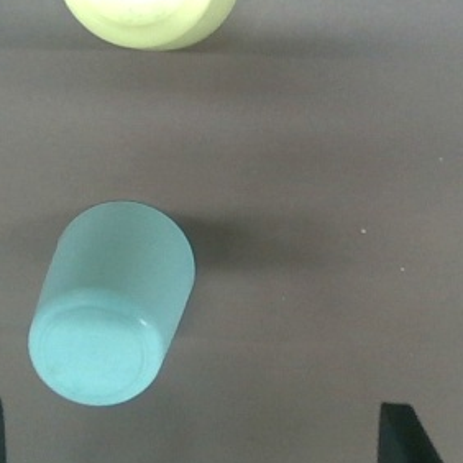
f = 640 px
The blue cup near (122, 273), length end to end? 100 millimetres
